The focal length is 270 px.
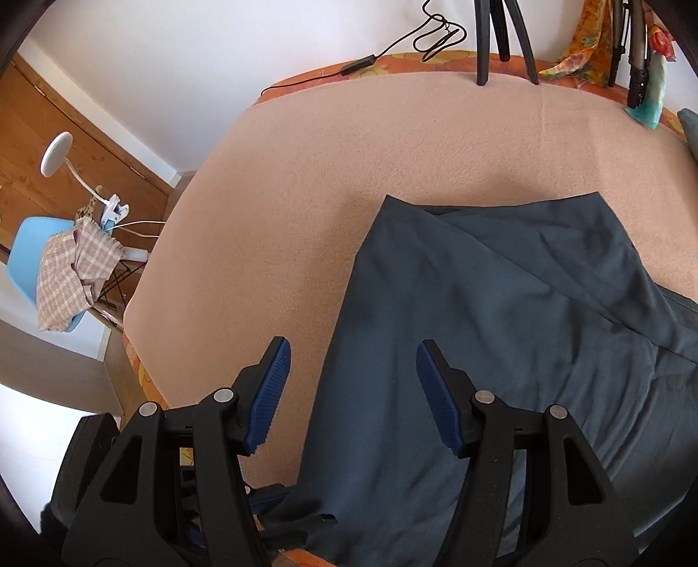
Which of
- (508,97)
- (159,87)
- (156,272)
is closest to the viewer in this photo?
(508,97)

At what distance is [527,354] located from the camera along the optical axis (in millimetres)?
132

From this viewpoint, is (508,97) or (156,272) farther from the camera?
(156,272)

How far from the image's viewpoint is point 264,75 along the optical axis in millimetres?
471

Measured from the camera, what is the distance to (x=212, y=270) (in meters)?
0.287

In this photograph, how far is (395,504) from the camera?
5.05 inches

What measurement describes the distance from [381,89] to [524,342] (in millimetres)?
340

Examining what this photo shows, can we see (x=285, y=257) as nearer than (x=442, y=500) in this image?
No

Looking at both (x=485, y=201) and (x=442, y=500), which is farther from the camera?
(x=485, y=201)

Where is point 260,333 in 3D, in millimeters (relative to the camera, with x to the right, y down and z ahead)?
(-78, 49, 222)

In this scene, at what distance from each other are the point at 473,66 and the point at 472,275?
312 mm

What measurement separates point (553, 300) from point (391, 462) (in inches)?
5.61

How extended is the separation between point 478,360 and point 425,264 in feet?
0.231

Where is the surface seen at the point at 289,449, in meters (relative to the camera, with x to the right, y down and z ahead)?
(-0.047, 0.132, 0.171)

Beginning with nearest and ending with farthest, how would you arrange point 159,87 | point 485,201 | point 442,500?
point 442,500 < point 485,201 < point 159,87

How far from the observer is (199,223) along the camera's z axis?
34.8cm

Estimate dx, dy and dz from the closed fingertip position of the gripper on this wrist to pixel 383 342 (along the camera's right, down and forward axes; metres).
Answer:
(0.020, 0.004, 0.035)

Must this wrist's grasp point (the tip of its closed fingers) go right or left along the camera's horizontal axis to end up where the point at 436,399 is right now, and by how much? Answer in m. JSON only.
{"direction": "right", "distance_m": 0.029}

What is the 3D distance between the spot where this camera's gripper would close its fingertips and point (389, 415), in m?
0.057

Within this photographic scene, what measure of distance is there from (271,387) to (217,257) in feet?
0.809

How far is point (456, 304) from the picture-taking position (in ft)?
0.520

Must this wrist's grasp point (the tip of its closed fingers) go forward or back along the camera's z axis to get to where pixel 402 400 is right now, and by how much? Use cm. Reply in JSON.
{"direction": "forward", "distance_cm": 2.4}

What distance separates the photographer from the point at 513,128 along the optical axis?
19.8 cm

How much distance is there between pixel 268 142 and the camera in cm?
35.2

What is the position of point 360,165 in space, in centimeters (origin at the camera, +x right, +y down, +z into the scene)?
(1.0, -10.9, 25.1)

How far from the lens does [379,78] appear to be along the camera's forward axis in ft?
1.031

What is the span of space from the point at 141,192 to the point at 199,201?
1366mm
